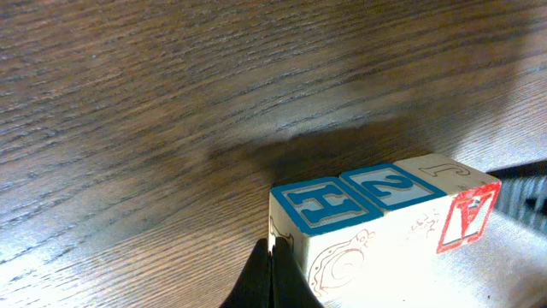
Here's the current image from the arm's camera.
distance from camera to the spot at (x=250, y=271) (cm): 7
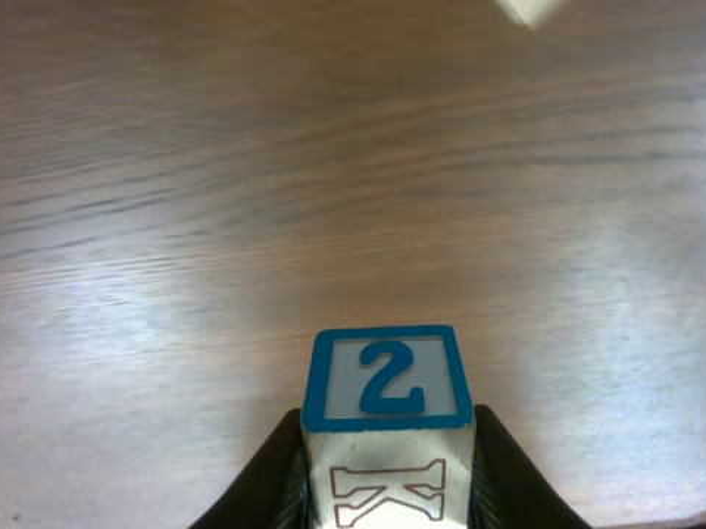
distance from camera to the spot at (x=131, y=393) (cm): 25
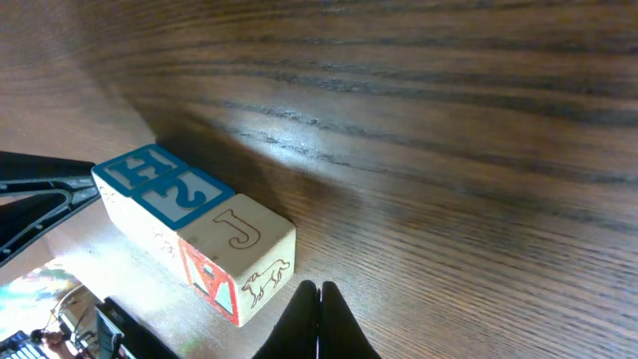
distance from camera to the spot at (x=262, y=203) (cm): 13
